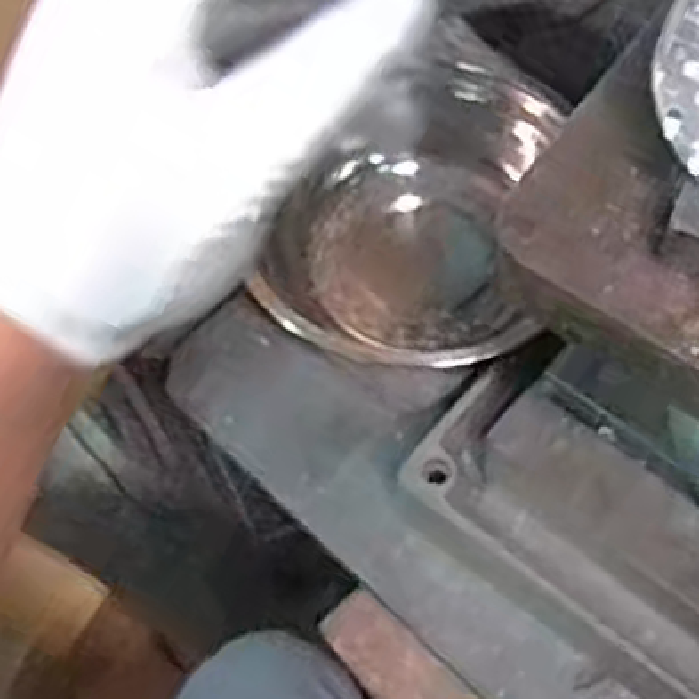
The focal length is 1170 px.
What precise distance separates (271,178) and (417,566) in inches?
17.44

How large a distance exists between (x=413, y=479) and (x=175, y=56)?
400 mm

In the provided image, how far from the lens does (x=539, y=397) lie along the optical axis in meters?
0.668

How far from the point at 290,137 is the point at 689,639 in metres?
0.434

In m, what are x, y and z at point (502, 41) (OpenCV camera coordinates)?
(0.108, -0.211, 0.830)

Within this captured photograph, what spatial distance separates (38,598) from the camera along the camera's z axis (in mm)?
744

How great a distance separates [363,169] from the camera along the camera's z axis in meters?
0.798

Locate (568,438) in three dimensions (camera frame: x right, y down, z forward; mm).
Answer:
(121, 49, 639)

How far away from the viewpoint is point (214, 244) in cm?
28.8

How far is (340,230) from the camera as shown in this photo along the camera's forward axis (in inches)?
31.15

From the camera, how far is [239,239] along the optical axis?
291 mm

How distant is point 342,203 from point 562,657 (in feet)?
1.086

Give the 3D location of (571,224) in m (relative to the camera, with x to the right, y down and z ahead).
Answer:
(0.081, -0.045, 0.424)

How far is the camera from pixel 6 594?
0.724 metres

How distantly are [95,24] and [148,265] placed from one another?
5.6 cm

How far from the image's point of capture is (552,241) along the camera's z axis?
0.423 m

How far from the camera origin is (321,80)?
27.8cm

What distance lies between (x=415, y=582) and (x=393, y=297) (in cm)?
19.5

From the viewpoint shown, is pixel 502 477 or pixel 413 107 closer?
pixel 502 477
